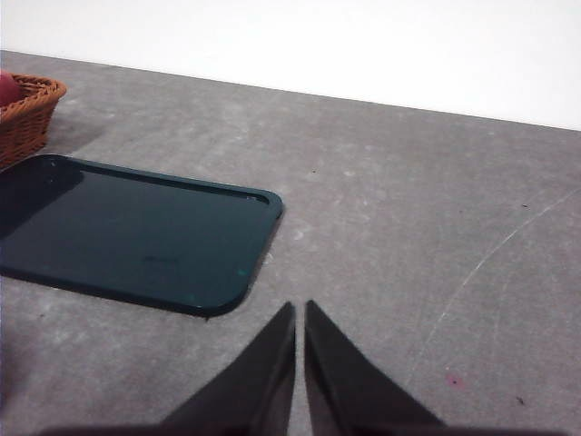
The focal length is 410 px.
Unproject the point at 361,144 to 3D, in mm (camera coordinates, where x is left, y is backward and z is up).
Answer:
(-84, -538, 95)

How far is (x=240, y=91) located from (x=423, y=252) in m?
0.463

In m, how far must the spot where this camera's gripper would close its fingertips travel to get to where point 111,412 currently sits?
0.150

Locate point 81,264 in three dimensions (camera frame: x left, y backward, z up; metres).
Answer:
(0.157, -0.298, -0.035)

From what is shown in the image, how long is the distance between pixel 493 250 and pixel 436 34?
407 mm

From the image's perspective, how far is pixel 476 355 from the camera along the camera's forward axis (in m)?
0.261

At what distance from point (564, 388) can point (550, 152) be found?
417 millimetres

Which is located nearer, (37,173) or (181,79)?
(37,173)

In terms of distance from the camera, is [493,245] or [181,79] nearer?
[493,245]

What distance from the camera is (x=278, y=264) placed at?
32.1 cm

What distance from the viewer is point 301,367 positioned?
24.4 centimetres

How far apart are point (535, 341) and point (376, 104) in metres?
0.490

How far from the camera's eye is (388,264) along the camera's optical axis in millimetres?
332

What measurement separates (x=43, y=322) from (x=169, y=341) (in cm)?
8.1

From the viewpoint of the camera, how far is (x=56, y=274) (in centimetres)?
28.7

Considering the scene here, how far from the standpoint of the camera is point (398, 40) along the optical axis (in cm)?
63.9

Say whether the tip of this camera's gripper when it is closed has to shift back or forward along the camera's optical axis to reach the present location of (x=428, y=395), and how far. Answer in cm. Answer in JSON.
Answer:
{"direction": "forward", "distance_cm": 11.2}

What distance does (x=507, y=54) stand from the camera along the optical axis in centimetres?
61.8

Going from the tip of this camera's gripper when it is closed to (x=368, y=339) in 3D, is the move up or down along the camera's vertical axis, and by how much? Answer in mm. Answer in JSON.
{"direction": "down", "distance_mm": 50}

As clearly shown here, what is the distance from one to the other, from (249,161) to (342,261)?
19.4 cm

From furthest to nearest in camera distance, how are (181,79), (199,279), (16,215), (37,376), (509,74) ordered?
(181,79) > (509,74) > (16,215) > (199,279) > (37,376)

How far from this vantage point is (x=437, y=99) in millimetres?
671

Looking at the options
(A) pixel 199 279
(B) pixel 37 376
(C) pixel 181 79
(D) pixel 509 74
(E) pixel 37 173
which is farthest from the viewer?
(C) pixel 181 79

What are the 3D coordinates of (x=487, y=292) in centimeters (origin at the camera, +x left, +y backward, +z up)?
(-14.4, -31.3, -5.8)

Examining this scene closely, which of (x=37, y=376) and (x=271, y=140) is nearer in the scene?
(x=37, y=376)

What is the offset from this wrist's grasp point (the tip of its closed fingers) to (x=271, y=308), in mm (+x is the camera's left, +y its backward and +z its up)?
(19, -159, -33)

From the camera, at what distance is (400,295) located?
30.2cm
